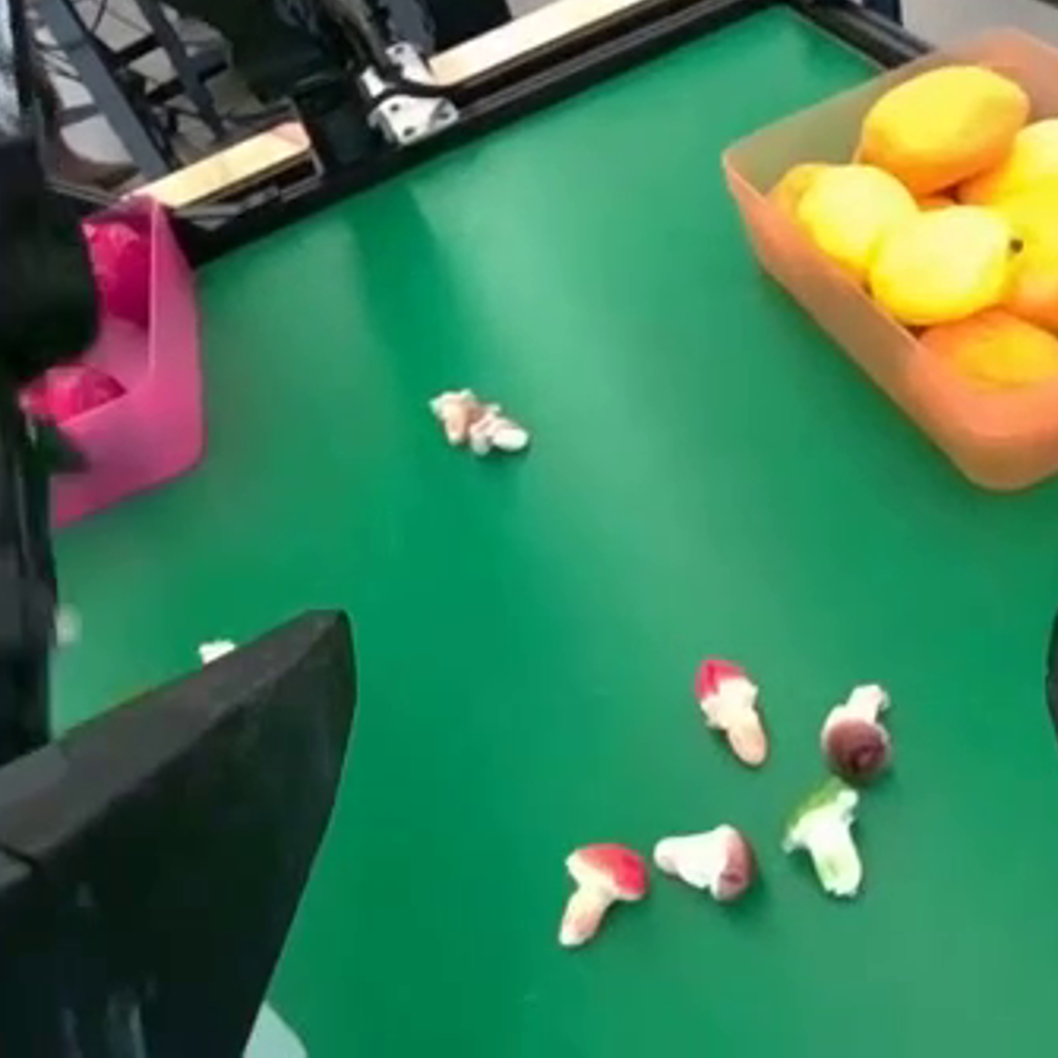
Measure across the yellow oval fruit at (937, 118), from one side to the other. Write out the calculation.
Actual size ~ 5.7 cm
Opposite edges: (916, 76), (966, 174)
Size in pixels = sqrt((966 - 916)**2 + (174 - 76)**2) = 110 px
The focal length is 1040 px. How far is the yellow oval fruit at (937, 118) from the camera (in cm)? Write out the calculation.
Distance from the camera = focal length * actual size / size in pixels = 1040 * 5.7 / 110 = 53.9 cm
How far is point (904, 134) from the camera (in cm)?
50.4
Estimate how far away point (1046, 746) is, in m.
0.369
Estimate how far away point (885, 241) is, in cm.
45.5
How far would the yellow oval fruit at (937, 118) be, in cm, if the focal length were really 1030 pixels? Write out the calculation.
Distance from the camera = focal length * actual size / size in pixels = 1030 * 5.7 / 110 = 53.4 cm
